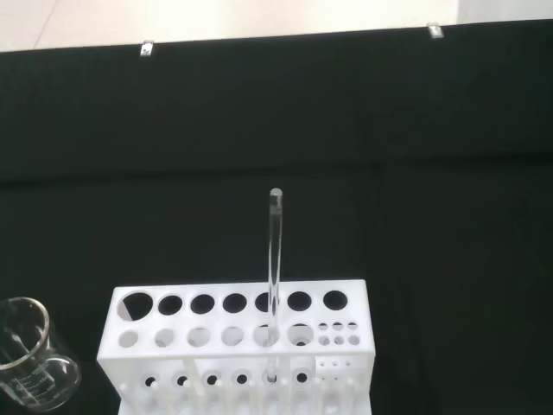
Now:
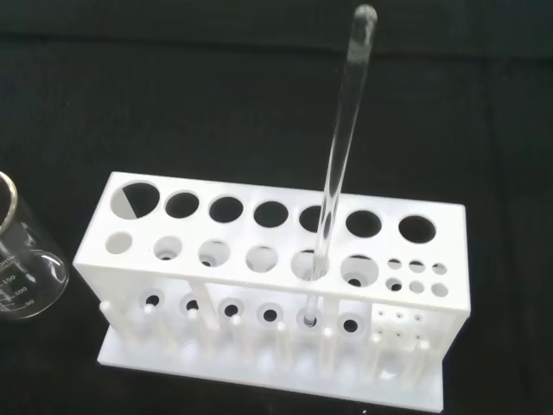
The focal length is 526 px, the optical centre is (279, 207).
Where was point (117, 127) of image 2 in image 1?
[102, 248]
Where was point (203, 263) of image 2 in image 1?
[191, 345]
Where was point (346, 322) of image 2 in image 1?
[298, 376]
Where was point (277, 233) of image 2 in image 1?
[241, 316]
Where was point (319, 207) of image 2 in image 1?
[267, 294]
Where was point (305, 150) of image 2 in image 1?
[253, 248]
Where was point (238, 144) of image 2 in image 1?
[200, 250]
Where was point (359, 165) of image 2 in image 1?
[294, 254]
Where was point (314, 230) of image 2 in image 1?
[266, 310]
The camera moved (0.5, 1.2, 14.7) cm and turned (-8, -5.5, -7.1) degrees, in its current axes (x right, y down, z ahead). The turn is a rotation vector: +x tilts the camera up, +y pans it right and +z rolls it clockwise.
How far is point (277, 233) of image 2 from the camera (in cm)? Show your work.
Match in image 1: (241, 316)
Lens distortion: small
Without the rotation = (241, 316) rotated by (8, 5.5, 7.1) degrees = (283, 239)
Shift in x = 283 - 277 = 6 px, too small to triangulate
Estimated depth ≈ 31.6 cm
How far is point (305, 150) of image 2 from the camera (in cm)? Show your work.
Match in image 1: (253, 248)
Lens distortion: small
Without the rotation = (253, 248) rotated by (8, 5.5, 7.1) degrees = (303, 174)
Shift in y = 174 - 150 = 24 px
Pixels from centre = 174 - 207 = -33 px
Depth = (focal length * move down - pixels from centre * move ahead) / shift = (526 * 1.2 - (-33) * 14.7) / 24 = (631.2 - (-485.1)) / 24 = 1116.3 / 24 = 46.5 cm
